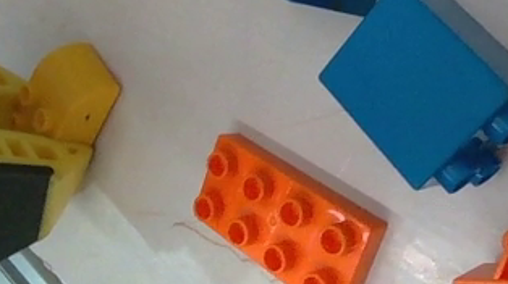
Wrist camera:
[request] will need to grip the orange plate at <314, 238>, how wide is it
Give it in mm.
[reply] about 30 millimetres
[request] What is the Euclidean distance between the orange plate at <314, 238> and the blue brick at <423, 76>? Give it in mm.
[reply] about 67 millimetres
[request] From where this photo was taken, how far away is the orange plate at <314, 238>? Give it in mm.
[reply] about 188 millimetres
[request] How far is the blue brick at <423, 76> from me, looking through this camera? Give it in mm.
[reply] about 143 millimetres
